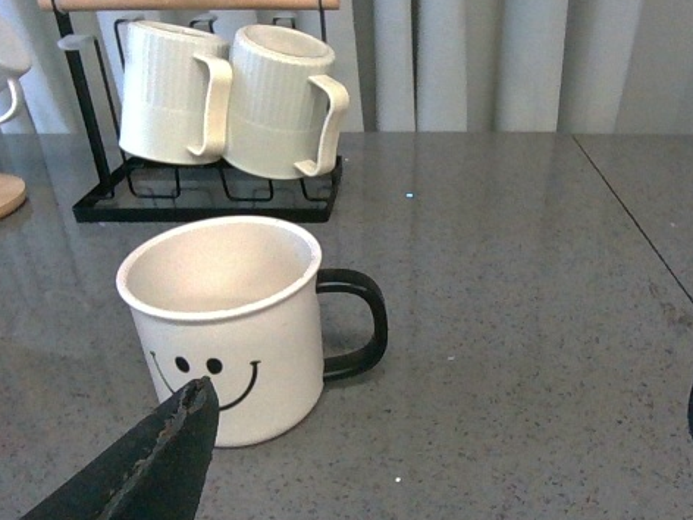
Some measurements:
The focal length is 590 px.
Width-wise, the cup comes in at 113 mm.
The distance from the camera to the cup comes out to 248 mm.
